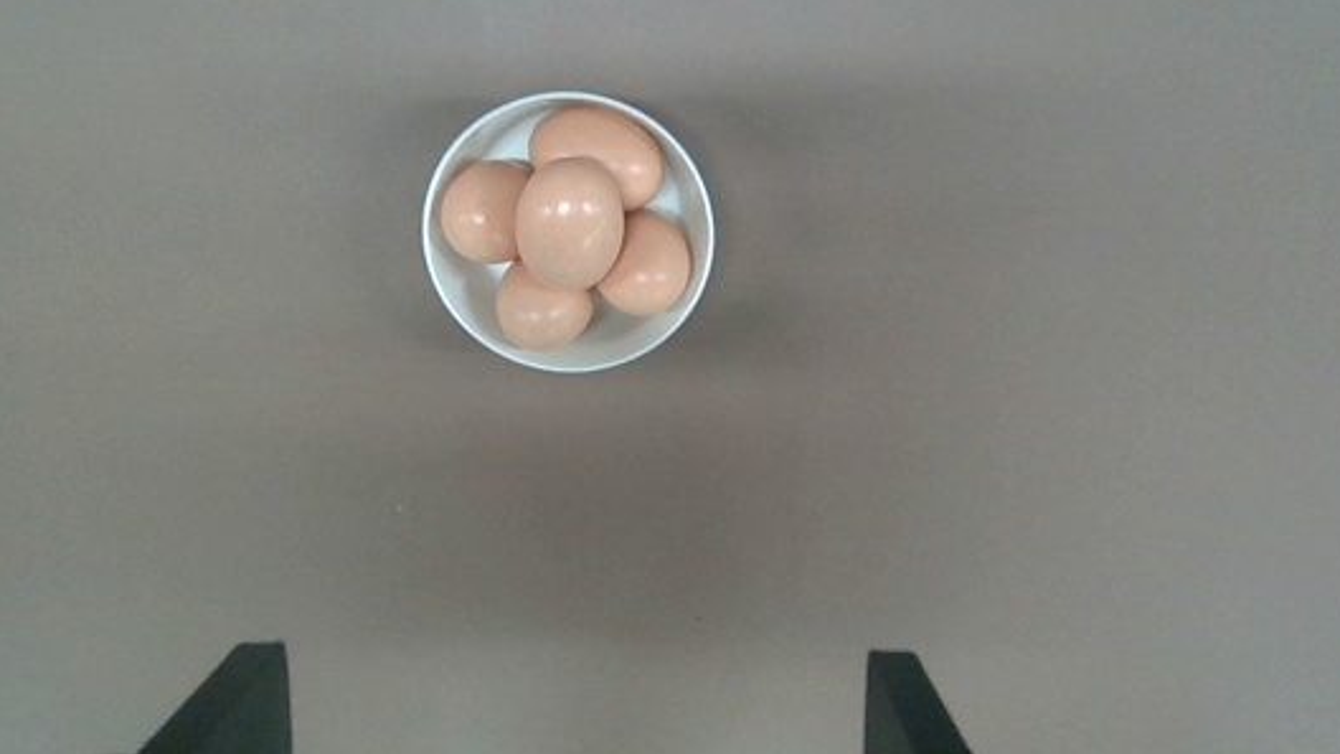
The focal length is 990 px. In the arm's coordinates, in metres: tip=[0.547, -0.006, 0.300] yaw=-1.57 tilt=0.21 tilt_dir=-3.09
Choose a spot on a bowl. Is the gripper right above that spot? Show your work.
Bowl: at (683, 303)
Spot straight below the gripper: (610, 272)
Gap right in the image: about 0.030 m
Gap up in the image: about -0.020 m
Image right, in the arm's axes = (cos(yaw), sin(yaw)) = (cos(-1.57), sin(-1.57)) = (0.001, -1.000)
Image up, in the arm's axes = (-sin(yaw), cos(yaw)) = (1.000, 0.001)
Move = gap right * image right + gap up * image up = 0.030 * (0.001, -1.000) + (-0.020) * (1.000, 0.001) = (-0.020, -0.030) m
Goal = tip + move = (0.547, -0.006) + (-0.020, -0.030) = (0.527, -0.036) m
Distance to move = sqrt((-0.020)^2 + (-0.030)^2) = 0.036 m
Lined up (within 0.02 m)? 0.036 >= 0.02, so no
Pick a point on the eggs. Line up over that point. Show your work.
Eggs: at (569, 222)
Spot straight below the gripper: (610, 272)
Gap right in the image: about -0.015 m
Gap up in the image: about 0.023 m
Image right, in the arm's axes = (cos(yaw), sin(yaw)) = (cos(-1.57), sin(-1.57)) = (0.001, -1.000)
Image up, in the arm's axes = (-sin(yaw), cos(yaw)) = (1.000, 0.001)
Move = gap right * image right + gap up * image up = -0.015 * (0.001, -1.000) + 0.023 * (1.000, 0.001) = (0.023, 0.015) m
Goal = tip + move = (0.547, -0.006) + (0.023, 0.015) = (0.570, 0.009) m
Distance to move = sqrt(0.023^2 + 0.015^2) = 0.027 m
Lined up to begin with (within 0.02 m)? 0.027 >= 0.02, so no
